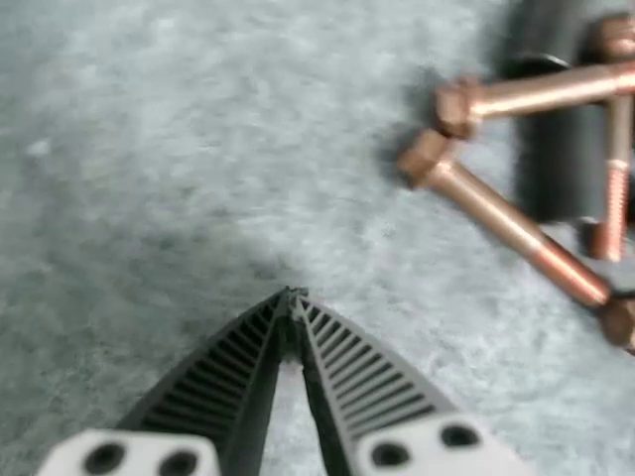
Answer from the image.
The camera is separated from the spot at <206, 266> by 5.1 in.
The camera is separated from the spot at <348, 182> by 5.2 in.
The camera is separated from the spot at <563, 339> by 5.2 in.
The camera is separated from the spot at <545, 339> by 5.2 in.
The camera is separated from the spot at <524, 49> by 4.9 in.
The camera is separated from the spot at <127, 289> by 5.0 in.
